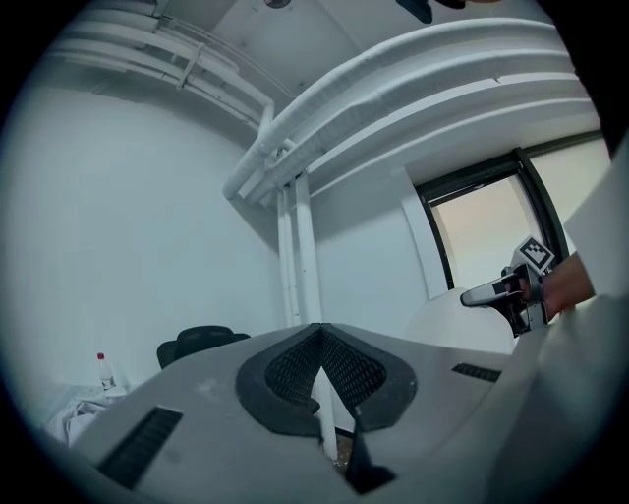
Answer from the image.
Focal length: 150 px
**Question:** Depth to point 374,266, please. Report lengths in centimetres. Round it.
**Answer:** 76 centimetres.

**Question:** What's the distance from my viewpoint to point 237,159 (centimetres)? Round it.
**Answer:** 112 centimetres.

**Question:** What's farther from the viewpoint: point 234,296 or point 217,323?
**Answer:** Point 234,296.

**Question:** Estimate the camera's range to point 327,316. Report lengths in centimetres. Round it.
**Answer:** 89 centimetres.

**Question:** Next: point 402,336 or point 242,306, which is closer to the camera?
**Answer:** Point 402,336.

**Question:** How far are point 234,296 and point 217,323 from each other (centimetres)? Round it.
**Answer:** 19 centimetres.

